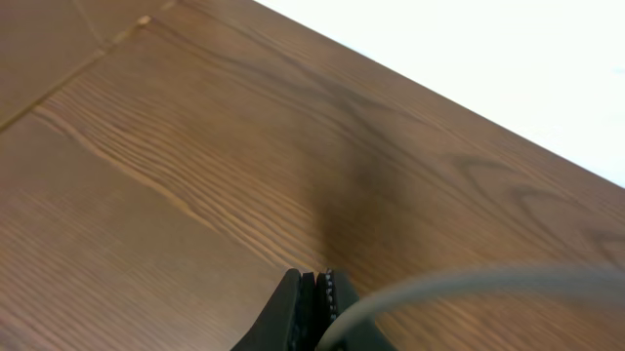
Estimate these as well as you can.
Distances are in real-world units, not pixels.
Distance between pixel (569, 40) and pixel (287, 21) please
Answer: 39.0 cm
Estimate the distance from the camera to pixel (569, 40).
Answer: 35.0 cm
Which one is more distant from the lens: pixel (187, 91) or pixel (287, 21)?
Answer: Pixel (287, 21)
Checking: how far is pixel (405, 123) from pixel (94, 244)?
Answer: 42.4 cm
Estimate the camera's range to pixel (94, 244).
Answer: 34.8 cm
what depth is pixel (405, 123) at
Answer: 46.5 cm
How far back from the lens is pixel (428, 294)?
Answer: 36.4 cm
